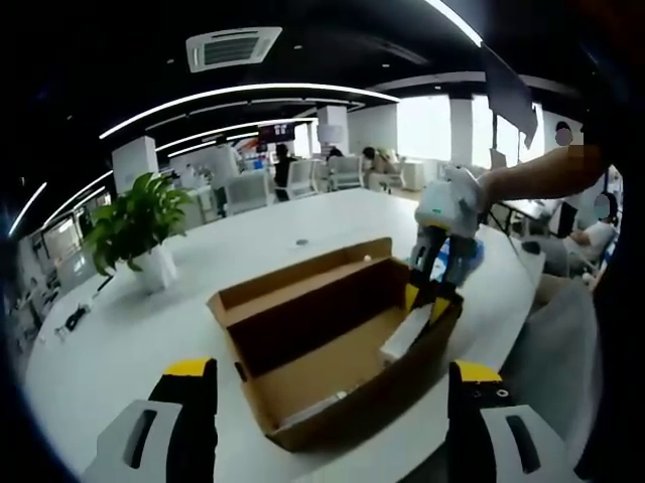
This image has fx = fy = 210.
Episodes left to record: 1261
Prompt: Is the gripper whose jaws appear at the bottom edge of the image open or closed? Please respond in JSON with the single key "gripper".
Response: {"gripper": "open"}

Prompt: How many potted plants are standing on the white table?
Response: There is one potted plant on the table.

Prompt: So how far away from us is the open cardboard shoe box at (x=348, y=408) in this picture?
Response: 177 mm

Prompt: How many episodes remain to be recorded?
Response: 1261 episodes

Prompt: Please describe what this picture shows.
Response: A fisheye view of an office shows an open cardboard box on a white table, a potted plant to the left, and a hand-held gripper reaching into the box beside a white object.

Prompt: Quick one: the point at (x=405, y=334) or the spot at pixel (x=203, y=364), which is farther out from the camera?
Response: The point at (x=405, y=334)

